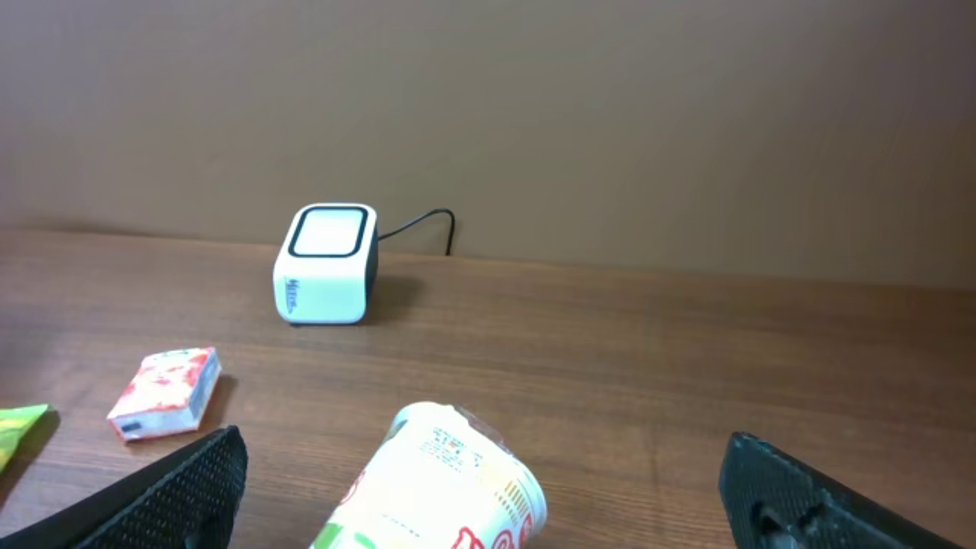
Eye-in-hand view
What is the vector from the point where the gripper's fingertips close together to the cup? Camera axes: x forward, y left, z up. Unit: centimetres. Answer: (12.2, 1.6, -6.2)
How would the fingertips need to move, in centimetres along the camera axes x forward, y left, z up, to reach the white barcode scanner? Give x, y, z. Answer: (39.1, 15.3, 4.8)
